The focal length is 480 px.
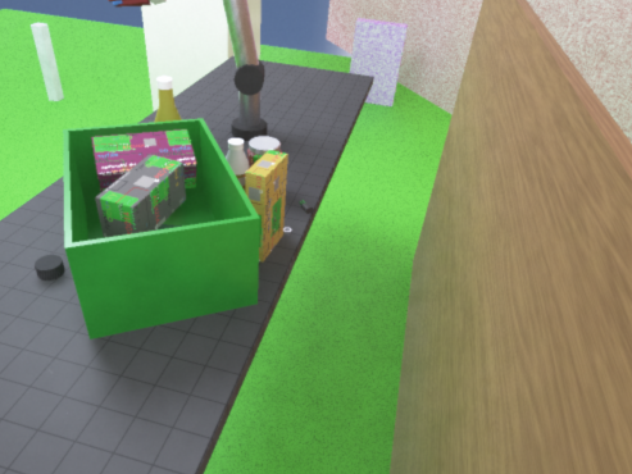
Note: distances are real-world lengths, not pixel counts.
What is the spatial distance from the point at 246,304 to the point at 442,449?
39.5cm

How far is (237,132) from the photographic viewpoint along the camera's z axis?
1295 millimetres

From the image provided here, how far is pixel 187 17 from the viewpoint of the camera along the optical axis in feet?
7.382

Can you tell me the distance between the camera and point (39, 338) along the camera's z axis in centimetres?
69.2

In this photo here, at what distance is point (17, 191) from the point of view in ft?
8.142

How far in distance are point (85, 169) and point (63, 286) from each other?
259 millimetres

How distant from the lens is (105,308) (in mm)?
680

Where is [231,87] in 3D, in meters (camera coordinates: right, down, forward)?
(-0.287, -0.505, 1.636)

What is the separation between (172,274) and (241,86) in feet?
2.250

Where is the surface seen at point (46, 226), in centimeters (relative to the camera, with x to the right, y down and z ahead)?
(-52.2, -2.1, 91.6)

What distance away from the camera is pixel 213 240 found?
687mm

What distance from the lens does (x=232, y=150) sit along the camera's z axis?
37.20 inches

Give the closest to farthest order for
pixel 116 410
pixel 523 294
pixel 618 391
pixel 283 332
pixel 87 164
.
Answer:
pixel 618 391 → pixel 523 294 → pixel 116 410 → pixel 87 164 → pixel 283 332

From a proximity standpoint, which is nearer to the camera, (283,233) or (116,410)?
(116,410)

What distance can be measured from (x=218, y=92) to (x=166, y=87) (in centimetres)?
64.6

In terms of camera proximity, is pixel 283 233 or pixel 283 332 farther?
pixel 283 332

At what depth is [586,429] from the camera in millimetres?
343
